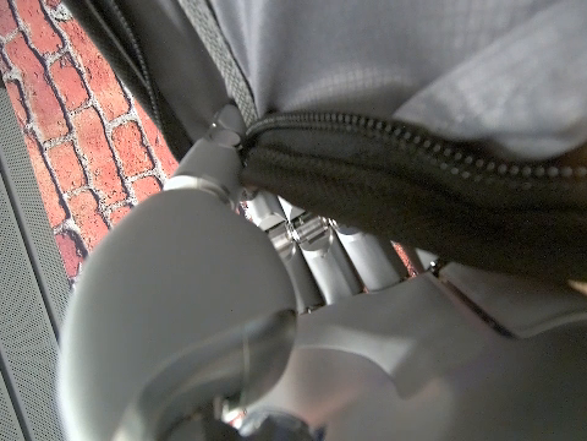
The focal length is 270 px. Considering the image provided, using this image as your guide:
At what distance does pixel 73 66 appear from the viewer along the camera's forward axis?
1.814ft

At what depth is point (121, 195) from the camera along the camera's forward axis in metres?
0.565

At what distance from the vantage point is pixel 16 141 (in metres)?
1.248

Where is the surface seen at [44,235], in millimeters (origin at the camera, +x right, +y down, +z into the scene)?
(-1080, 63, 1265)

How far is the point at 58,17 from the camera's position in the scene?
53.4 cm

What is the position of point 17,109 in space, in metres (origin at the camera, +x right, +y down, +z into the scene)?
(-0.545, -0.201, 0.586)

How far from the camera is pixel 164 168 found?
548 mm

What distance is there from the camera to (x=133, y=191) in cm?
56.1

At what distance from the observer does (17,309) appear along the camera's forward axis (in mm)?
1119

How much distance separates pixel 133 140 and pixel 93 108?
0.317 ft

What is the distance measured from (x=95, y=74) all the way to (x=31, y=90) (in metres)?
0.147

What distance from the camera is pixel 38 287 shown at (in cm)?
119.9

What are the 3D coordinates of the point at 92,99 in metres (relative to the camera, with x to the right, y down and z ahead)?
(-0.384, -0.213, 0.557)

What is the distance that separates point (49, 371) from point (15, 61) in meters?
1.110

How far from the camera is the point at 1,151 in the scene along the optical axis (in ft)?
3.900
